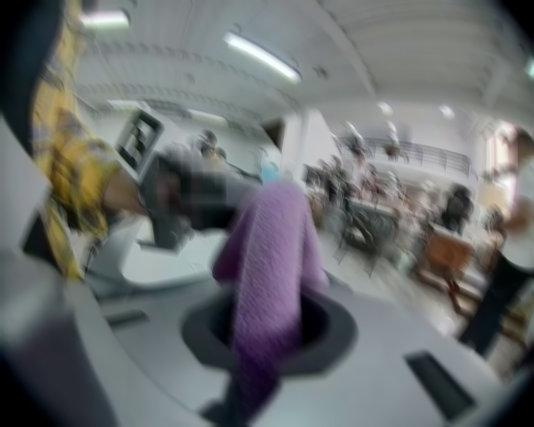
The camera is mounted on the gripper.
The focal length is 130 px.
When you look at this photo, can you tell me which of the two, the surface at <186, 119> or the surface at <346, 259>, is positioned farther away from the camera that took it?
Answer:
surface at <186, 119>
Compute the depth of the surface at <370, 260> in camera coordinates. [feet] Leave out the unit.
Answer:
5.6
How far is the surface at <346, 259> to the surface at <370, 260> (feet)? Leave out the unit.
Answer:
1.4
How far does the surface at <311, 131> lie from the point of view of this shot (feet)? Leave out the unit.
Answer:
10.2
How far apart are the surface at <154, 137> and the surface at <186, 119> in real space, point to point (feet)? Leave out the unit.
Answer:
18.1
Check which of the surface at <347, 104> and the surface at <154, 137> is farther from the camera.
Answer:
surface at <347, 104>
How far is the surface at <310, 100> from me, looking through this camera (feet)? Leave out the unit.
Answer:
8.3
